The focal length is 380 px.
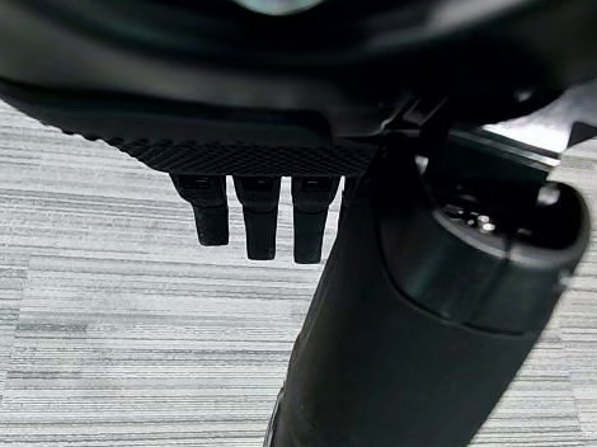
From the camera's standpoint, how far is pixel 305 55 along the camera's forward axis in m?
0.051

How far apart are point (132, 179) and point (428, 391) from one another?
0.642 meters

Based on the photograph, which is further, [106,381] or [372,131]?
[106,381]

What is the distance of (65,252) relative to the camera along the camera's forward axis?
57.2 centimetres

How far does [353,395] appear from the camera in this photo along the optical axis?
6.6 centimetres

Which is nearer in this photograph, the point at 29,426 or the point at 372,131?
the point at 372,131

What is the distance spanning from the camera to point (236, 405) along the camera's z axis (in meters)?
0.548

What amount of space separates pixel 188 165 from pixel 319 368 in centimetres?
4.9

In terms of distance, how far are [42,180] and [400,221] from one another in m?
0.680

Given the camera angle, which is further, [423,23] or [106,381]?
[106,381]

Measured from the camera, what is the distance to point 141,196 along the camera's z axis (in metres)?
0.618

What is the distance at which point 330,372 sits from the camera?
0.226ft

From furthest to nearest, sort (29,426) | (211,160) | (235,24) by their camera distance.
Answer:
(29,426), (211,160), (235,24)

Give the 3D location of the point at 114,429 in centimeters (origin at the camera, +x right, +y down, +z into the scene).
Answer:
(-25.3, 28.4, 51.5)

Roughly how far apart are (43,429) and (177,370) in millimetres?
184

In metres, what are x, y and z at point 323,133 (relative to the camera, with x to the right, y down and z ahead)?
(0.004, -0.014, 0.062)

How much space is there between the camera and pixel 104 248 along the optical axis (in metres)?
0.583

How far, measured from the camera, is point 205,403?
54.3 cm

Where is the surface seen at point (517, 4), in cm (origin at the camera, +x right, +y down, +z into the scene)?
(2.6, -2.6, 4.8)

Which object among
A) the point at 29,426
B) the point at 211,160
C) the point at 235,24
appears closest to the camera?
the point at 235,24

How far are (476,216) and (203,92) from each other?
42 millimetres

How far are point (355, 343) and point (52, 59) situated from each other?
0.196 ft

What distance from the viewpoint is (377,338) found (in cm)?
6.1
